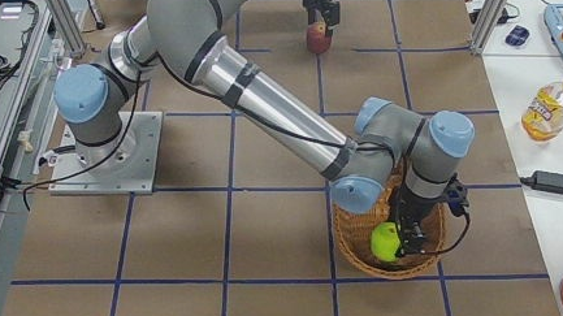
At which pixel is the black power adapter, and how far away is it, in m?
(551, 182), 1.256 m
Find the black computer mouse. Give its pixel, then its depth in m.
(519, 35), 1.533 m
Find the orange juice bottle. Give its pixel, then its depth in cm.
(551, 111), 126.2 cm
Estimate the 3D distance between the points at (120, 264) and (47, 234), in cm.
19.6
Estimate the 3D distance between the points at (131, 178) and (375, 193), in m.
0.663
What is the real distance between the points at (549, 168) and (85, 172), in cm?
122.1
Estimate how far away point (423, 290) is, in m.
1.052
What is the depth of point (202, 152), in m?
1.239
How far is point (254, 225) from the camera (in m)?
1.132
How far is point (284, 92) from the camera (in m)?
0.757
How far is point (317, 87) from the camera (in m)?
1.344
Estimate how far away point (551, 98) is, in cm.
128.8
